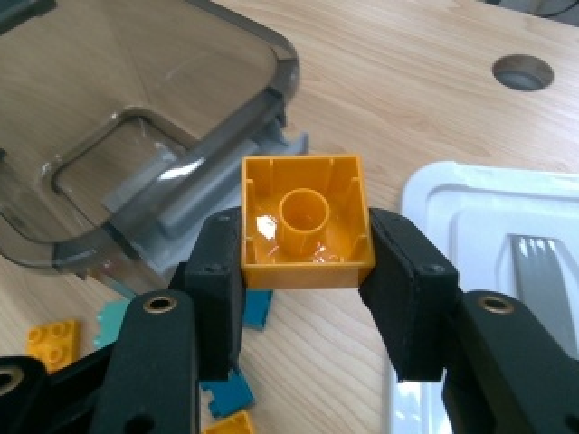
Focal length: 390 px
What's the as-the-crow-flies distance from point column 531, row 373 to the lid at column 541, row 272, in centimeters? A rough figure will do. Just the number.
23
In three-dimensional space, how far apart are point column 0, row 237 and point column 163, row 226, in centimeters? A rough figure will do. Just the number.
6
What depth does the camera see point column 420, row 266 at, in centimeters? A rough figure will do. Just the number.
7
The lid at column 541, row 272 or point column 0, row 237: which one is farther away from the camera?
lid at column 541, row 272
